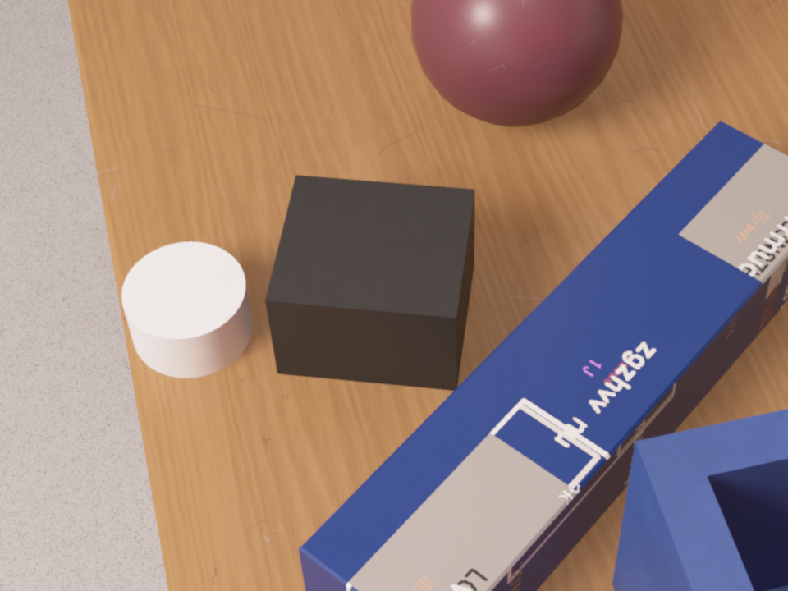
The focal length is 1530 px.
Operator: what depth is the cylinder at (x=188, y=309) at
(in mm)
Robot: Close to 476 millimetres.
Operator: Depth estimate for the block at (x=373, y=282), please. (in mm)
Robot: That's 458 millimetres.
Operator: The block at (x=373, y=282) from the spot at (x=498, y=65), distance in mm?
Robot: The distance is about 92 millimetres.
